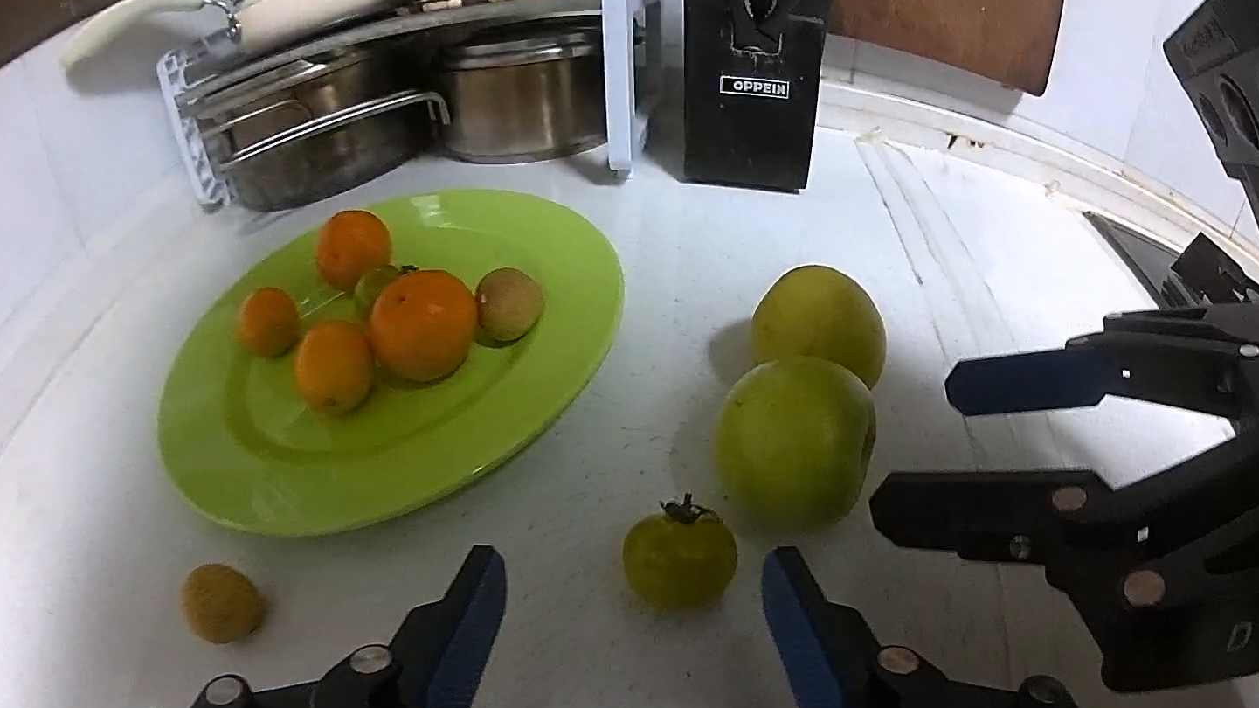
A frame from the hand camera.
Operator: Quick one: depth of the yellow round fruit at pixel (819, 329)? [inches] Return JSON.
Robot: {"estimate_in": 6}
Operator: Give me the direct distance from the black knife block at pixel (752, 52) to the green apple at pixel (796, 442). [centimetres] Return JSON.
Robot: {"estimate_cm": 26}
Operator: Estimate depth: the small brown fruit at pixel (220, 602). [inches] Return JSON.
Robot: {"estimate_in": 5}
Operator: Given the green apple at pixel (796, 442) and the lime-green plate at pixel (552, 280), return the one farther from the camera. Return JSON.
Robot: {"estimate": "lime-green plate"}
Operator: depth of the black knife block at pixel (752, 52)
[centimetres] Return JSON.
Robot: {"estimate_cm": 26}
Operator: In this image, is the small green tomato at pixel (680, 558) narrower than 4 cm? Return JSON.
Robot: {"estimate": true}
